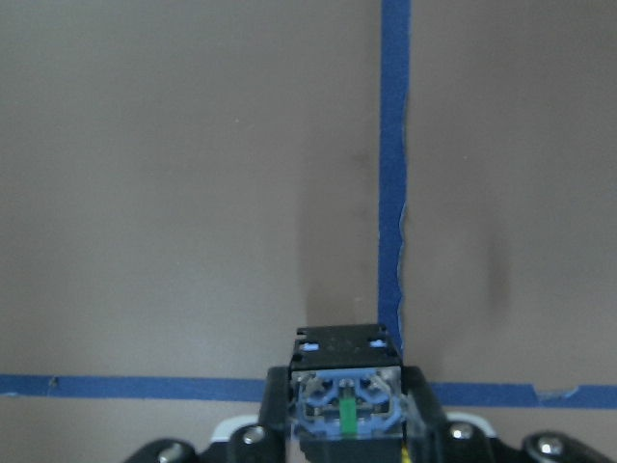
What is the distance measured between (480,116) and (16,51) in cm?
17.1

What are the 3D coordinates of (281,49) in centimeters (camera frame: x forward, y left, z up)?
(15.7, 1.0, 6.4)

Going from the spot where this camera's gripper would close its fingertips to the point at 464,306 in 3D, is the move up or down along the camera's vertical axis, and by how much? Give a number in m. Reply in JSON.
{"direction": "up", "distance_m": 0.031}

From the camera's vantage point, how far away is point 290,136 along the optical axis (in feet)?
0.532

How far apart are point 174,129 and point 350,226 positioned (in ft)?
0.243

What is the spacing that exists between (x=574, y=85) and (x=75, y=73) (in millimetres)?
177

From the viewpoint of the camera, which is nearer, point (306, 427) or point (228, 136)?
point (306, 427)

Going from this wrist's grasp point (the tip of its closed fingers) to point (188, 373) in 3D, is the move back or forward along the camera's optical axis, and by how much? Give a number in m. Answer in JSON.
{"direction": "forward", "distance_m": 0.021}

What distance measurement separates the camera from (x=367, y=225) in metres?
0.165

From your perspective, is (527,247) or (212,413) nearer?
(527,247)

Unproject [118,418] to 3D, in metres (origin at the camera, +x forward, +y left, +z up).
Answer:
(0.187, 0.080, -0.078)

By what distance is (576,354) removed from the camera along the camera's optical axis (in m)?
0.165

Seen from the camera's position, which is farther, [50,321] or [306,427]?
[50,321]

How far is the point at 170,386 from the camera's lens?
0.183m

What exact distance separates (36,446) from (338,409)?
5.68 inches

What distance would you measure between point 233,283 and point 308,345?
41 mm

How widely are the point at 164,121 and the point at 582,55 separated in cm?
14.7

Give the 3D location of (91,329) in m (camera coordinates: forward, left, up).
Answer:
(0.182, 0.089, -0.039)

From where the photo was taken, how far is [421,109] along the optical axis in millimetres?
156

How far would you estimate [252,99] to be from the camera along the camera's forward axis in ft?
0.529

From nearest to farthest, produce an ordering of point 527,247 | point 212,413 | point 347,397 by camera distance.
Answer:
point 347,397 < point 527,247 < point 212,413

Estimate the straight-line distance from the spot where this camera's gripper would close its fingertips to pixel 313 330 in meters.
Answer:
0.025

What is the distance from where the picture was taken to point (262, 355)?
17.7cm

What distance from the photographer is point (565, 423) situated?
0.558 ft

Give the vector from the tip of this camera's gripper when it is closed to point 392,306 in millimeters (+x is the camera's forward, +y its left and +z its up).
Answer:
(8, -19, 30)

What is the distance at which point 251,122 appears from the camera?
0.162 meters

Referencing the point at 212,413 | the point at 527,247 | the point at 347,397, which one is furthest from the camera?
the point at 212,413
